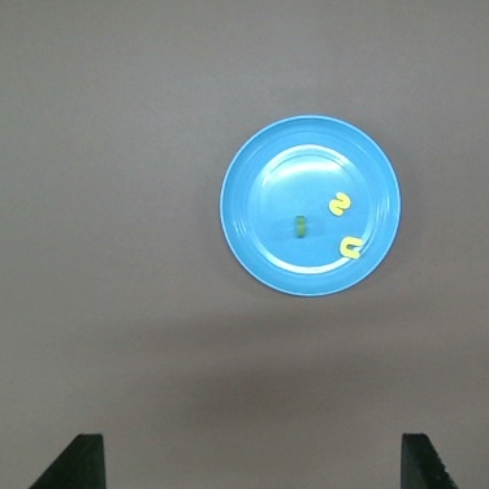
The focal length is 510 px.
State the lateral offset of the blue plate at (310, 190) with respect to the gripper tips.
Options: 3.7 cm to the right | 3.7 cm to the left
3.7 cm to the right
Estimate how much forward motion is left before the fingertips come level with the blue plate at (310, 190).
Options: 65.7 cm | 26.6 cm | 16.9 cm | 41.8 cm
41.8 cm
